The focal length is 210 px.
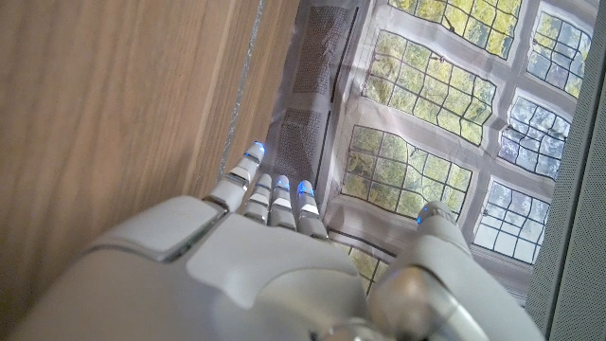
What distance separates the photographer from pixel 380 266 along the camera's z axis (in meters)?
0.507

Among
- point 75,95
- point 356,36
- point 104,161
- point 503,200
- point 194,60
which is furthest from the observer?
point 503,200

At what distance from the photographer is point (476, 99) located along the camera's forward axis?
53.9 centimetres

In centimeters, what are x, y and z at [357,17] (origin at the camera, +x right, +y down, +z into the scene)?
(12.3, -35.9, 51.1)

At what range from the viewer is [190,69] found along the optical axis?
0.175 metres

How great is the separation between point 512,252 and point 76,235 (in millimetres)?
845

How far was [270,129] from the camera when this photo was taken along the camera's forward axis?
55.8 cm

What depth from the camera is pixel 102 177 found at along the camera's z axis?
0.119m

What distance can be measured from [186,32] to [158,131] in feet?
0.235

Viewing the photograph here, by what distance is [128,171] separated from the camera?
136 mm

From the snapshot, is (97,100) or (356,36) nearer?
(97,100)

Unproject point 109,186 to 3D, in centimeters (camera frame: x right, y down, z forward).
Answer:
(-11.7, 0.5, 12.5)

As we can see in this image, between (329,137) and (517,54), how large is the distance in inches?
21.38

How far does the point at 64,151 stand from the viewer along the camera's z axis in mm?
97

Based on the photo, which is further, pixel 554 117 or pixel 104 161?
pixel 554 117

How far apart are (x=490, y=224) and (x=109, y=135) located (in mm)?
758

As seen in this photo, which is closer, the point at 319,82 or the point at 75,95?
the point at 75,95

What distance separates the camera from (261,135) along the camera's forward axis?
0.492 metres

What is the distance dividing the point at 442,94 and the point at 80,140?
0.636 meters

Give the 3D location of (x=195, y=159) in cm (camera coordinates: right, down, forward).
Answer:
(-11.5, -1.7, 21.8)

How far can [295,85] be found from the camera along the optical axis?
0.545 metres

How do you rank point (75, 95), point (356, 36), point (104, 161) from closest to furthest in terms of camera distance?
point (75, 95), point (104, 161), point (356, 36)

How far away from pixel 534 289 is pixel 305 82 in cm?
82.1
